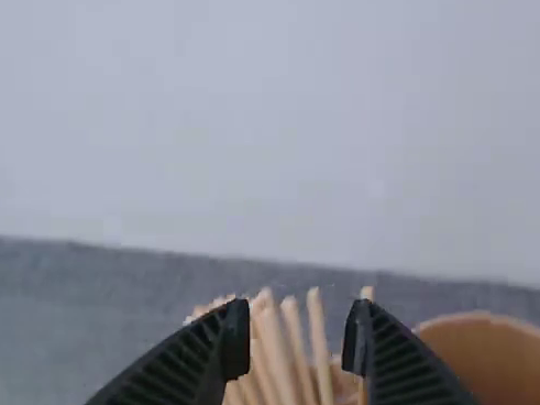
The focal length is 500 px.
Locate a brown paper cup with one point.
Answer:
[520,391]

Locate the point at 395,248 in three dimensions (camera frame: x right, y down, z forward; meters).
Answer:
(0.111, 0.040, 0.441)

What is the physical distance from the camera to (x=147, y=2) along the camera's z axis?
1.138 ft

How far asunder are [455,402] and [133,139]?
0.376 meters

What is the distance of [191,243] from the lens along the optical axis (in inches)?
19.19

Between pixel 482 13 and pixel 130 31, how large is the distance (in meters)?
0.237

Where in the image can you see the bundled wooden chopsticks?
(291, 331)

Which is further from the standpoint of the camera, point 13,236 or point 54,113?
point 13,236

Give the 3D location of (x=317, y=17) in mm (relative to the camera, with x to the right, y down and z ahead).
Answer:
(31, -122, 331)

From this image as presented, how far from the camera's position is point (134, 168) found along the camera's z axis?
44.4 centimetres

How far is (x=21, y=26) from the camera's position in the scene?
0.377m

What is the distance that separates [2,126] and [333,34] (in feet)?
0.984

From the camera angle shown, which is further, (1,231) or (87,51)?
(1,231)

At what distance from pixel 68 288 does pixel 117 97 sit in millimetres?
182

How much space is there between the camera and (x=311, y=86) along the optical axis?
36.2 centimetres

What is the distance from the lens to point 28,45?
1.264ft

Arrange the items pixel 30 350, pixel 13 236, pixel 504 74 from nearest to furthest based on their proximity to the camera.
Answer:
1. pixel 504 74
2. pixel 30 350
3. pixel 13 236

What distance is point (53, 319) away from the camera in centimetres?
43.1

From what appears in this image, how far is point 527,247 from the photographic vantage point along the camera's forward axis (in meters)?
0.414
